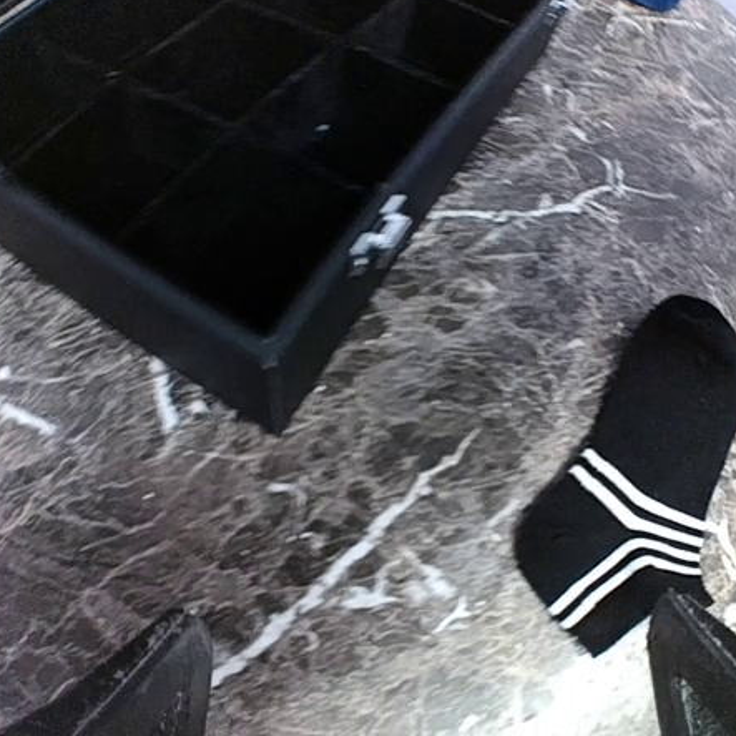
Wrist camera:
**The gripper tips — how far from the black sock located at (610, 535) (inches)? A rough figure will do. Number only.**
6

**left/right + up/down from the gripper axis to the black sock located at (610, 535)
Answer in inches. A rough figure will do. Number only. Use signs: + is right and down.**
[3, 3]

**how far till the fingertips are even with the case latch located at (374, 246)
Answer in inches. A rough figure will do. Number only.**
5

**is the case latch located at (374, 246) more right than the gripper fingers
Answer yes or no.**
no

